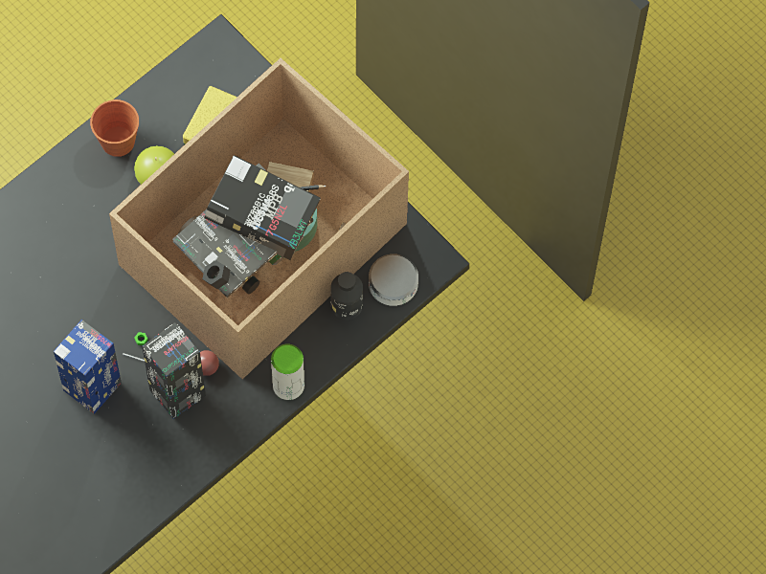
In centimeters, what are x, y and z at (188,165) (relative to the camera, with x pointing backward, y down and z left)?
(-506.8, -20.4, 32.8)

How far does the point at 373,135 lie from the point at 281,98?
0.88 meters

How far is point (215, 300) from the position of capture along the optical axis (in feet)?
16.86

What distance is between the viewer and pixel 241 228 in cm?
498.6

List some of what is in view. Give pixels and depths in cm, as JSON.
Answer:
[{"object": "box", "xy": [87, 366], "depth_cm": 489.6}]

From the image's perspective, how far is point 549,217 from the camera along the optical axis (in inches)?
226.83

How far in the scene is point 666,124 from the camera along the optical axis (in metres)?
6.07

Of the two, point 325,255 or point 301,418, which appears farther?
point 301,418

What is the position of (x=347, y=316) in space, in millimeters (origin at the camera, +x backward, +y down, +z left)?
(-5117, 50, 61)

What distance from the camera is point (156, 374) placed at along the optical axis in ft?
16.19

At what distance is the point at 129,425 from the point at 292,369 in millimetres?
310

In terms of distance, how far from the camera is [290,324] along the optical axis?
508.6cm

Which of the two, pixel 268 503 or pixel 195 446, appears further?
pixel 268 503

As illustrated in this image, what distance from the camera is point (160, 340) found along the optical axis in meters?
4.89

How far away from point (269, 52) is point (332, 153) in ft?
3.17

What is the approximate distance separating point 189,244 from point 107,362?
242 millimetres

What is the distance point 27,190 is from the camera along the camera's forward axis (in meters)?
5.22
